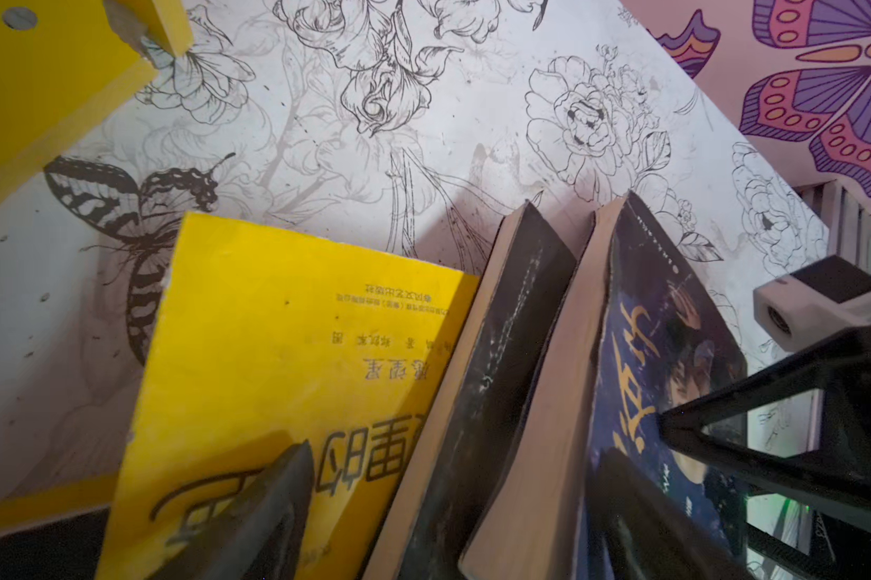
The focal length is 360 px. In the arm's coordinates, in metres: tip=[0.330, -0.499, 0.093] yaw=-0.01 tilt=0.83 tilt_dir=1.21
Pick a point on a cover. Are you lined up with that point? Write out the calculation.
Cover: at (671, 355)
Going straight down, the gripper lands at: (420, 454)
Error right in the picture ≈ 0.132 m
Error up in the picture ≈ 0.032 m
Picture right, in the arm's axes = (cos(yaw), sin(yaw)) = (cos(-0.01), sin(-0.01)) = (1.000, -0.010)
Picture up, in the arm's axes = (-sin(yaw), cos(yaw)) = (0.010, 1.000)
Move = error right * picture right + error up * picture up = 0.132 * (1.000, -0.010) + 0.032 * (0.010, 1.000) = (0.132, 0.031) m
New position = tip + move = (0.330, -0.499) + (0.132, 0.031) = (0.462, -0.468) m
Distance to move = sqrt(0.132^2 + 0.031^2) = 0.136 m
Lined up (within 0.02 m)? 0.136 >= 0.02, so no
